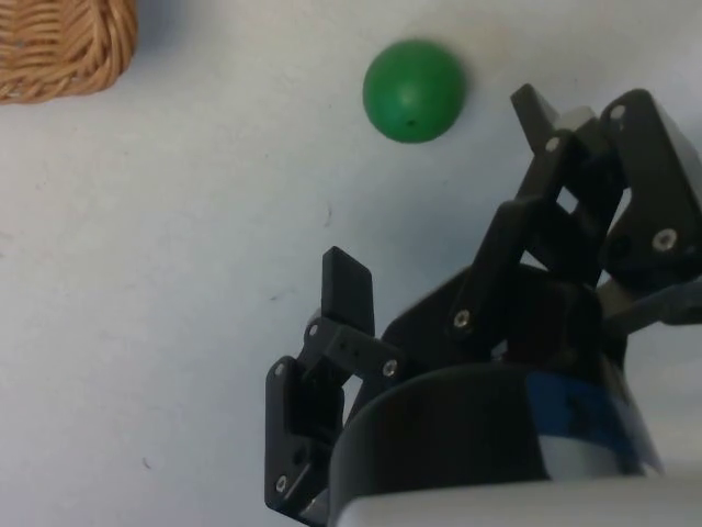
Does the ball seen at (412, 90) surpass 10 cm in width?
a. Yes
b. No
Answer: b
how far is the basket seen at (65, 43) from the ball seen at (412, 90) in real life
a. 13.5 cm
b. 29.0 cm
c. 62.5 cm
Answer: a
